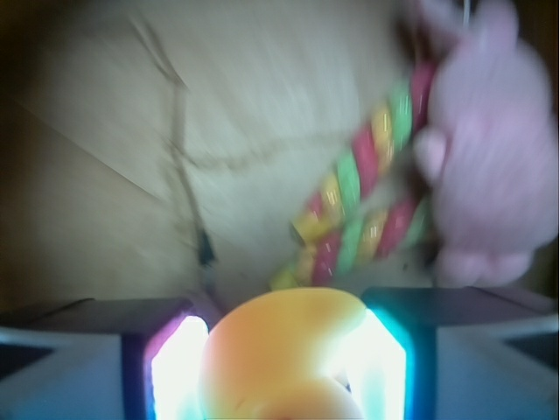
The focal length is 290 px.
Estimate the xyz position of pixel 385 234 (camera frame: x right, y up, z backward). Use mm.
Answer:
(50, -8, -119)

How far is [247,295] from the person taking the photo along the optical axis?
0.450ft

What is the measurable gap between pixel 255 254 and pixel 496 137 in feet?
0.334

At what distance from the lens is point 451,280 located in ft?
0.347

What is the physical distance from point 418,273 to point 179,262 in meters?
0.112

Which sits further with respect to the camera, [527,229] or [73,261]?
[73,261]

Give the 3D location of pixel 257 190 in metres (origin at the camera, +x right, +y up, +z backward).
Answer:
(-0.004, 0.011, -0.132)

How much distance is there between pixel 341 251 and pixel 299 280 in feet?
0.074

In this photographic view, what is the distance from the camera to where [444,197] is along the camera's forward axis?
3.95 inches

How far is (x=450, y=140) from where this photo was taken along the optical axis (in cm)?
9.7

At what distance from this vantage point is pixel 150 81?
12.4 centimetres

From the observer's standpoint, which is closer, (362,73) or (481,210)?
(481,210)

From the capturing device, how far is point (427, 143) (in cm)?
10.3

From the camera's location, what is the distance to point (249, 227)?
0.134 m

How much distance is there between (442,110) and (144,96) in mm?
120

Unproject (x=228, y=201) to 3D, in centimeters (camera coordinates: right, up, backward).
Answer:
(-1.7, 0.6, -13.3)

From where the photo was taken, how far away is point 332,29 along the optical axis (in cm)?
12.2

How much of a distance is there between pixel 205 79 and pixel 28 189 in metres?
0.098

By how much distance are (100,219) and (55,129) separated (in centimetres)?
4.6

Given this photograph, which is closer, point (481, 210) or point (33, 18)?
point (481, 210)

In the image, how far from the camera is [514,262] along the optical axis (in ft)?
0.305
